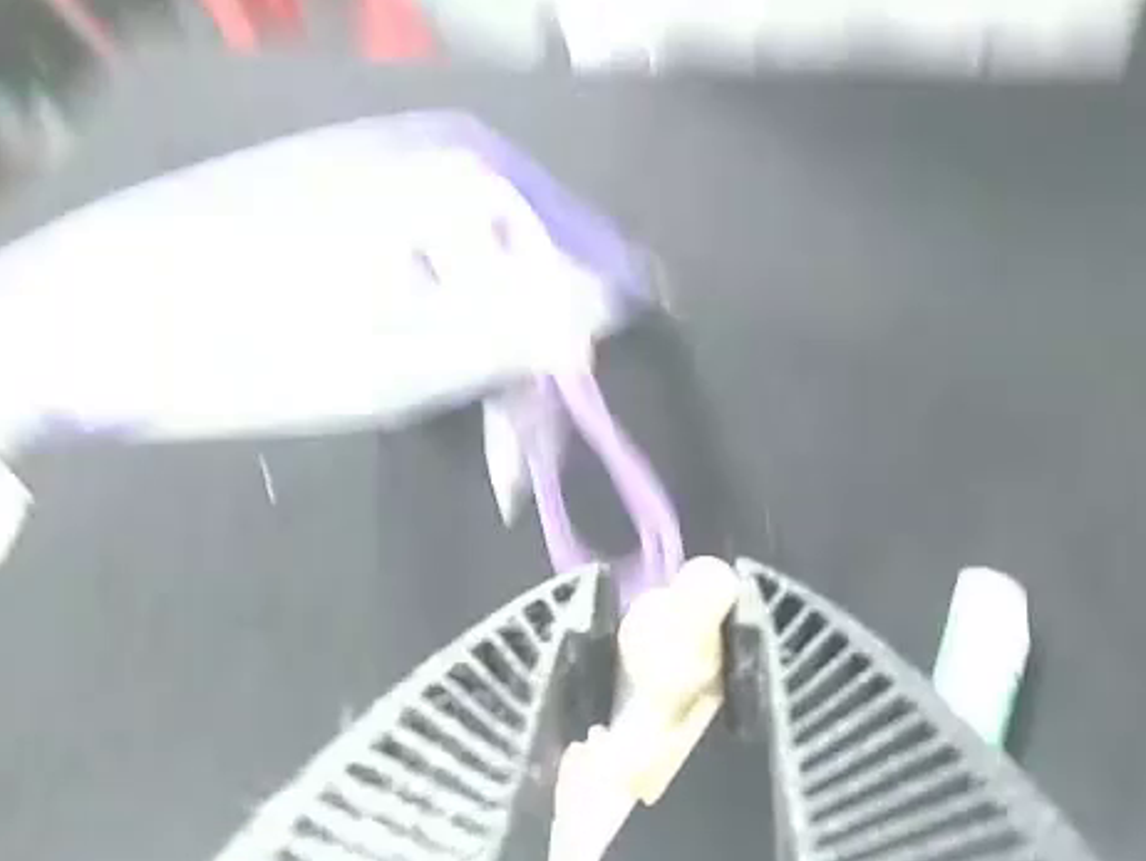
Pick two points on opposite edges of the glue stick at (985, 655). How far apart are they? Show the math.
True size ≈ 2.4 cm
Edge pixels: (941, 645), (1028, 666)
Apparent size = sqrt((1028 - 941)^2 + (666 - 645)^2) = 89 px
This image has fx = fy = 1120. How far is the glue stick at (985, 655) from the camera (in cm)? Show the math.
Distance from the camera = focal length * true size / apparent size = 1120 * 2.4 / 89 = 30.2 cm
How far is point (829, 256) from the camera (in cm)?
42.5
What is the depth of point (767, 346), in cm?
41.1
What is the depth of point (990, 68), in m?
0.452
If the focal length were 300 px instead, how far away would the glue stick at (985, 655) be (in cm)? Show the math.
Distance from the camera = focal length * true size / apparent size = 300 * 2.4 / 89 = 8.1 cm
